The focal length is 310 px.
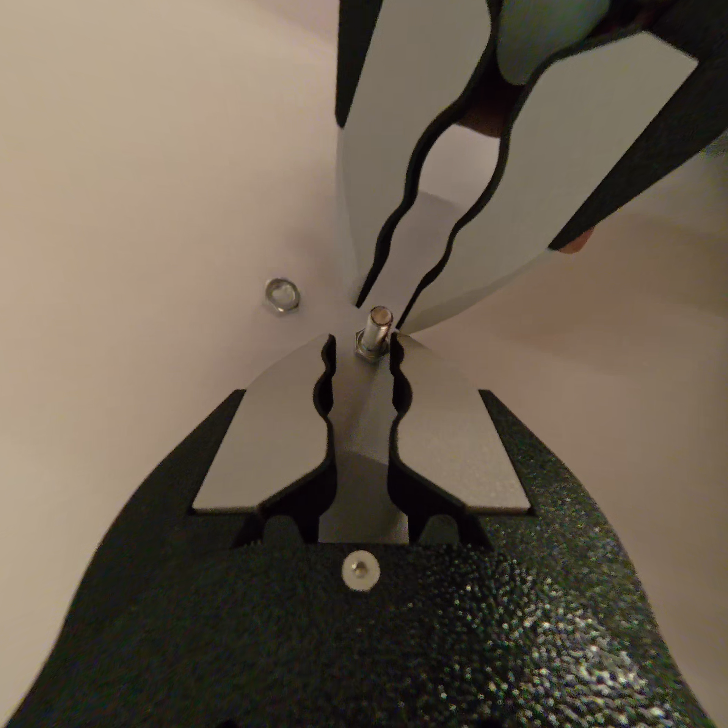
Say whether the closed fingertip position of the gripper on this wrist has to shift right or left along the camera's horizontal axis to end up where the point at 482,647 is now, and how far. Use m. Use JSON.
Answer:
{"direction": "right", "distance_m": 0.017}

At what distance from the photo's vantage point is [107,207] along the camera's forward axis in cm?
15.6

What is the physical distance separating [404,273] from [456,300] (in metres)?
0.07

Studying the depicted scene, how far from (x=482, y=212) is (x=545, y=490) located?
0.07 meters

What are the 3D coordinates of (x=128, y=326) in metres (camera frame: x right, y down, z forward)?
(-0.110, -0.018, 0.143)

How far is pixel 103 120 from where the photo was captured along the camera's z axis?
6.61 inches

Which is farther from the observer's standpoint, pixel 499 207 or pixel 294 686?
pixel 499 207

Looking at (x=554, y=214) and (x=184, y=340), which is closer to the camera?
(x=554, y=214)

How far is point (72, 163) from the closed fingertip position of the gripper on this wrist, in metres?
0.18

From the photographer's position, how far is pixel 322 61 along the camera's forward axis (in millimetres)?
192

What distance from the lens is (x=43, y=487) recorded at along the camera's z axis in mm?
125

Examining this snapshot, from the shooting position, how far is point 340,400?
144 mm

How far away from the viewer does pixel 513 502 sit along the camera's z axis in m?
0.07

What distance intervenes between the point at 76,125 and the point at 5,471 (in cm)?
17.8

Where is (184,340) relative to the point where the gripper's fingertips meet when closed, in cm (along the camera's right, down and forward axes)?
(-8.5, -0.1, 0.0)

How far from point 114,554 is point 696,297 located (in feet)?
0.90

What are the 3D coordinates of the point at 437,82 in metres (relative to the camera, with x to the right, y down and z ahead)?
(0.018, -0.069, 0.075)

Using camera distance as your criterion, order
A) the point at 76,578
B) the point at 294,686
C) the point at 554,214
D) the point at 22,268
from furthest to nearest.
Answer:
the point at 22,268 > the point at 76,578 > the point at 554,214 > the point at 294,686

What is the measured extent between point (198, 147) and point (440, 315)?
6.63 inches

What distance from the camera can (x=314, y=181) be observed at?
0.562 ft

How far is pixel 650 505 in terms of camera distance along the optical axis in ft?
0.47

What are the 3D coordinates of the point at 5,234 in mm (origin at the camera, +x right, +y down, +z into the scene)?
(-174, -63, 148)

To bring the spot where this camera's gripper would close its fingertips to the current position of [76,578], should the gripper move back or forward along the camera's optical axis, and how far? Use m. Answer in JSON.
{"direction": "back", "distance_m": 0.026}

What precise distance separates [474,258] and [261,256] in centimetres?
11.1

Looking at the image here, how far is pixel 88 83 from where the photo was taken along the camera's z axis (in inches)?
6.78

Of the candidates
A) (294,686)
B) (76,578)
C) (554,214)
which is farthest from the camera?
(76,578)

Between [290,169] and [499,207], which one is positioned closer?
[499,207]
